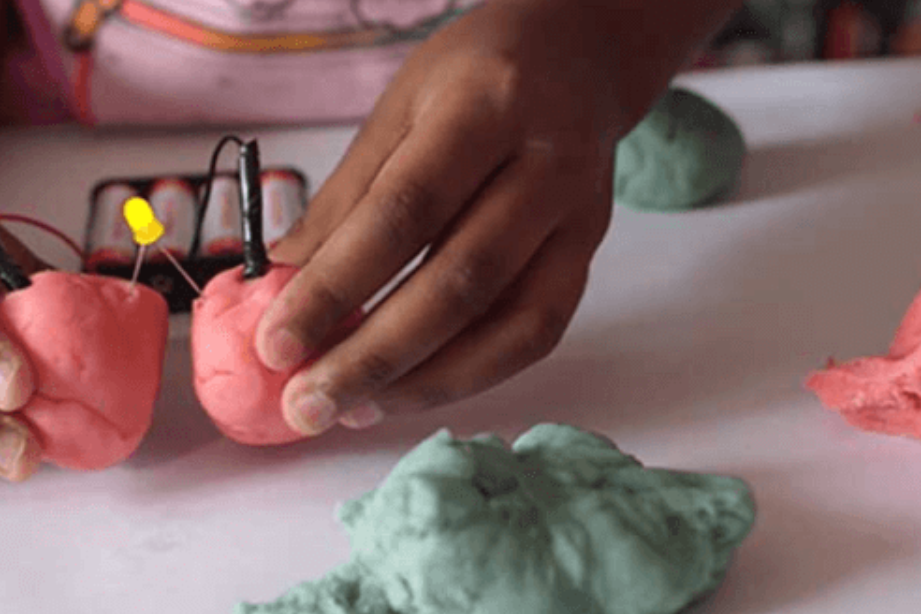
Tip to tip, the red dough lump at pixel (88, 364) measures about 5 centimeters.
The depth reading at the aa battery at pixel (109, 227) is 74 centimeters.
